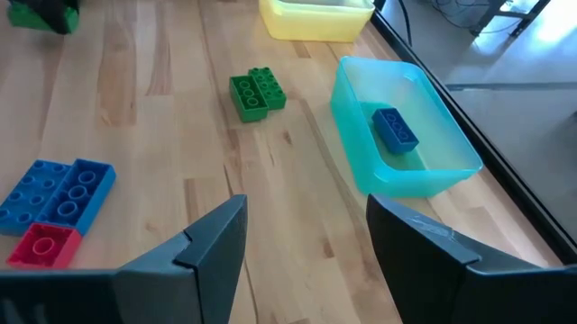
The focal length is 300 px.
Query: If the camera were level and pointing due south, would the blue block at pixel (x=398, y=136) be toward the east or west?
A. east B. west
Result: B.
Query: If depth keying removed only the more distant of the shorter red block at pixel (x=47, y=247) and the green block at pixel (x=249, y=102), would the green block at pixel (x=249, y=102) disappear from the picture?
A. no B. yes
Result: B.
Query: Which way should I push the green block at pixel (x=249, y=102) to get it closer to the shorter red block at pixel (x=47, y=247): right or left, from the camera's view?
A. right B. left
Result: B.
Query: If this photo were rotated 180 degrees, would the shorter red block at pixel (x=47, y=247) end up to the left or right of the green block at pixel (x=249, y=102)?
A. left B. right
Result: B.
Query: Relative to the shorter red block at pixel (x=47, y=247), does the green block at pixel (x=249, y=102) belong to the background or the foreground of the shot?
A. the background B. the foreground
Result: A.
Query: Should a rope on the blue block at pixel (x=398, y=136) be pulled rightwards to centre it in the frame?
A. no B. yes
Result: A.
